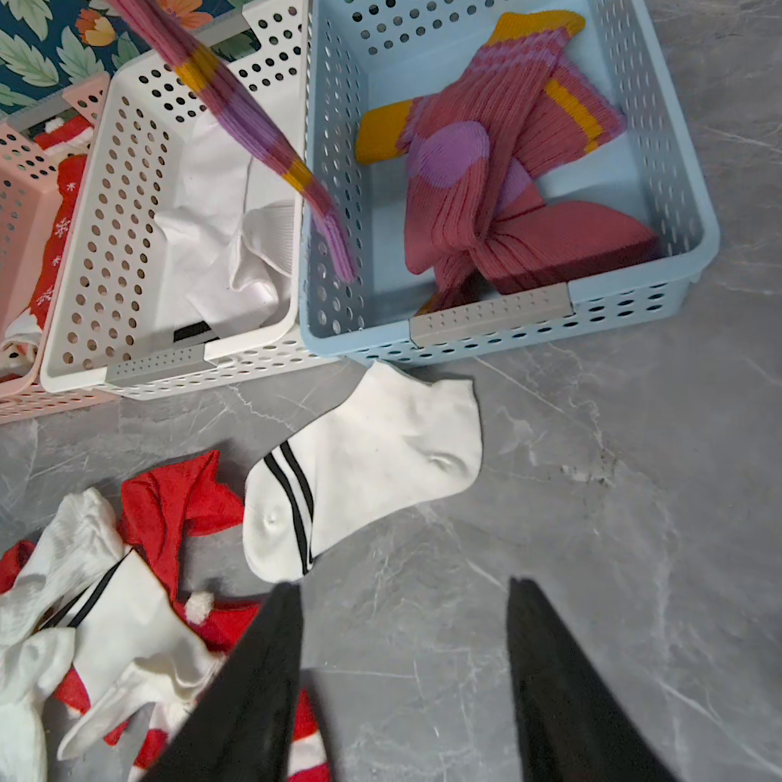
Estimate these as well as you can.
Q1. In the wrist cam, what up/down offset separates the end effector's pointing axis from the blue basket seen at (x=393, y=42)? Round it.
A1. 10 centimeters up

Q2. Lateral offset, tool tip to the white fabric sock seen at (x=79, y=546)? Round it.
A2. 23 centimeters to the left

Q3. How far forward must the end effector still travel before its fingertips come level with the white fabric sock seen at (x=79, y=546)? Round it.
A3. around 19 centimeters

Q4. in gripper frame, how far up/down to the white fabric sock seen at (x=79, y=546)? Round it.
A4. 21 centimeters down

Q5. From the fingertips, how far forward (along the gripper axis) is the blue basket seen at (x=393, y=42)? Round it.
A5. around 42 centimeters

